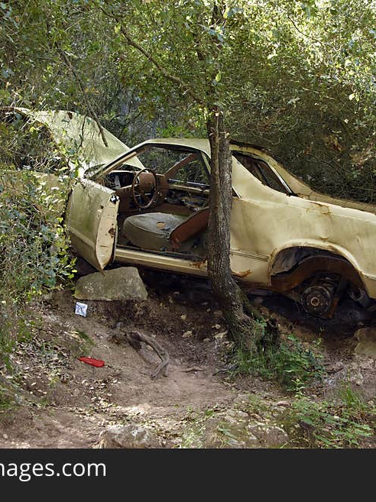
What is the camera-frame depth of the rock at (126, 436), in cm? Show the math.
Opposite edges: (98, 442), (163, 442)
True size across the view ≈ 39.8 cm
Size in pixels = 163 - 98 = 65 px
Focal length ≈ 600 px
Distance from the camera = focal length × true size / size in pixels = 600 × 39.8 / 65 = 367.4 cm
